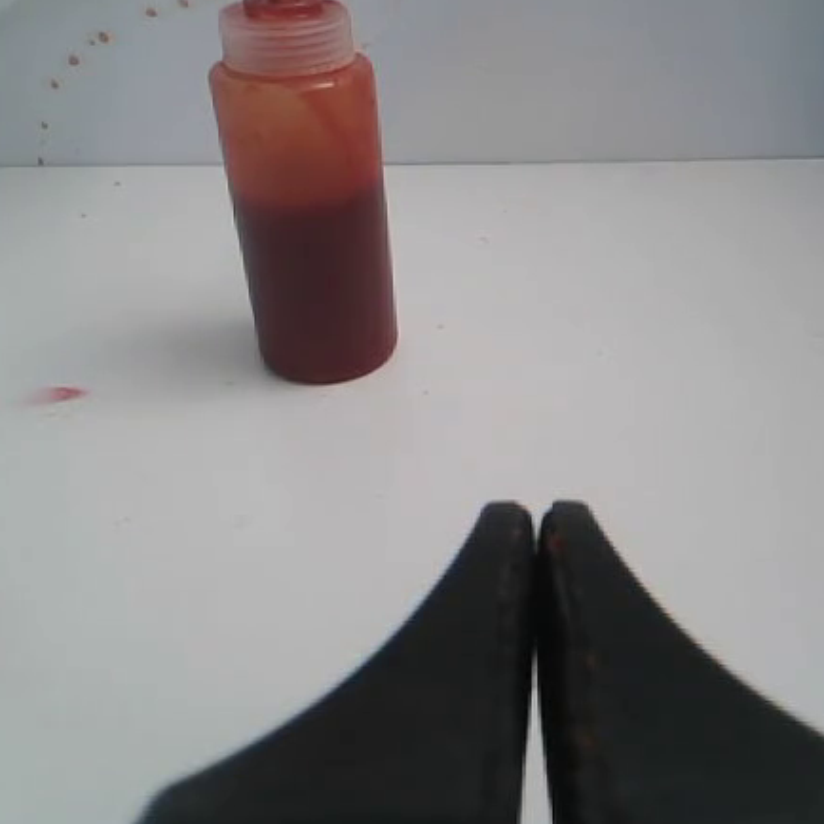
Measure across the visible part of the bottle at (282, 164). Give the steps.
Real size ~ 7.2 cm
Edge pixels: (226, 174), (380, 148)
Apparent size = sqrt((380 - 226)**2 + (174 - 148)**2) = 156 px
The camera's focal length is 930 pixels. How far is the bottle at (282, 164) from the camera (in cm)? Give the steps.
Distance = focal length * real size / apparent size = 930 * 7.2 / 156 = 42.9 cm
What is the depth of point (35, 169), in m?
0.693
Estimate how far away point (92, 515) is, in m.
0.387
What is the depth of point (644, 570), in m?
0.360
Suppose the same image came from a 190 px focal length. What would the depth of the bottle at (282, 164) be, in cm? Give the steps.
Distance = focal length * real size / apparent size = 190 * 7.2 / 156 = 8.8 cm
